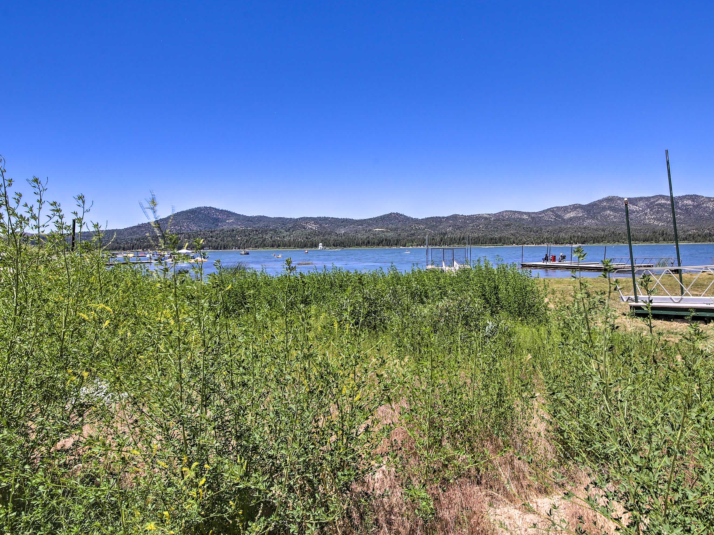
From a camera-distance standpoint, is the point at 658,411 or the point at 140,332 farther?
the point at 140,332

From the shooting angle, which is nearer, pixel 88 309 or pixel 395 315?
pixel 88 309

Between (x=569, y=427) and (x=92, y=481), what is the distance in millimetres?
3036

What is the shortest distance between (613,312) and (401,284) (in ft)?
29.7

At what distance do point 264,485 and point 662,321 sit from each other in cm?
1128

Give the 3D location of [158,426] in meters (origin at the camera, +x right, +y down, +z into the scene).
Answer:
(-1.00, 0.82, 2.40)

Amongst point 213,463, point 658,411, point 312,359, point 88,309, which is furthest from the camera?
point 88,309

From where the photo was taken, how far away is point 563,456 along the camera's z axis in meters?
3.39

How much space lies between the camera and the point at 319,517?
227 cm

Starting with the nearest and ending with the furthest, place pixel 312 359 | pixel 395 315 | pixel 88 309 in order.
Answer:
pixel 312 359 < pixel 88 309 < pixel 395 315

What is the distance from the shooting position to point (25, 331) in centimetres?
290

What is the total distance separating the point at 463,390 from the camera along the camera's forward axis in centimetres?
402

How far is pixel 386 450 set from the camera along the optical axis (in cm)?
379

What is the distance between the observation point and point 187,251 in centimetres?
249

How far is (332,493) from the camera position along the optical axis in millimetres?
2522

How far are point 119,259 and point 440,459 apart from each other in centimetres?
437

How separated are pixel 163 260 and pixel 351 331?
6.21 feet

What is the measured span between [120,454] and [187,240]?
1.16 meters

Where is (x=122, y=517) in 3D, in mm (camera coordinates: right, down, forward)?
(-1069, 1170, 2210)

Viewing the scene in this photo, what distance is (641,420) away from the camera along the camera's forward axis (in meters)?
1.76

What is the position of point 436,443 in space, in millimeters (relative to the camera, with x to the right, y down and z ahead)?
(674, 1435, 3459)

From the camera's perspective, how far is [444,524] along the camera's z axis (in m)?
2.89
